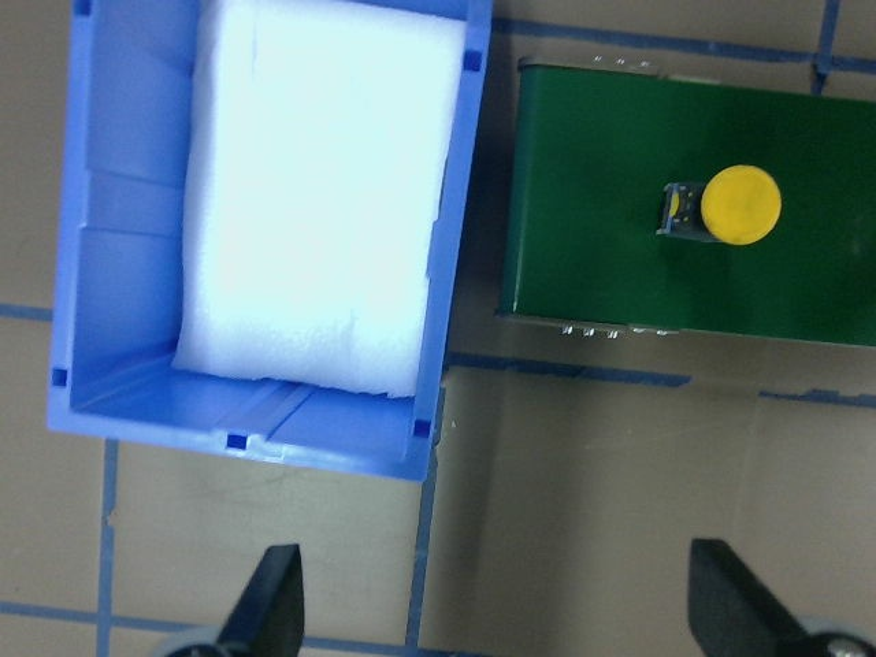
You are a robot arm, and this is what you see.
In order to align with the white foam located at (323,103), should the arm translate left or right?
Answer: left
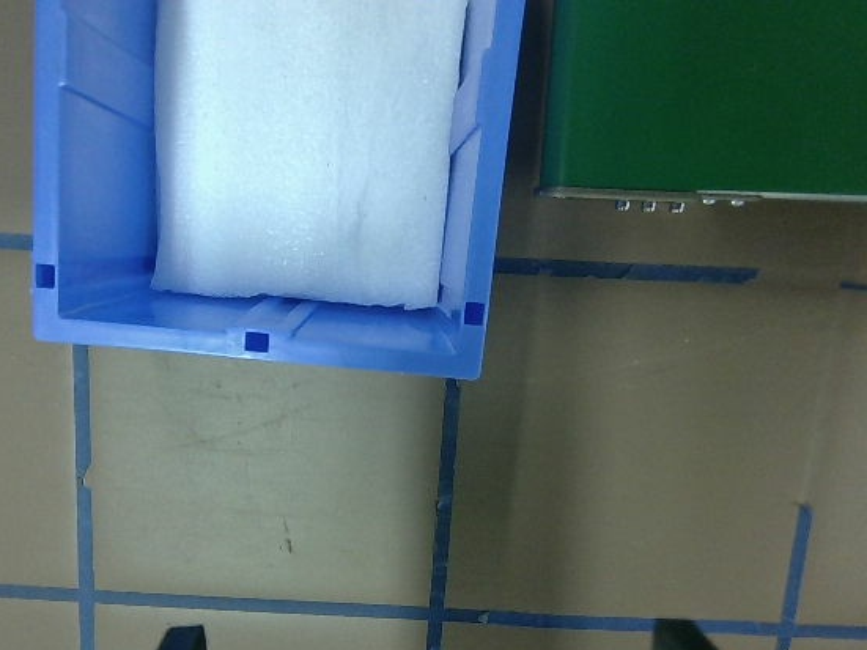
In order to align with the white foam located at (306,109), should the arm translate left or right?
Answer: left
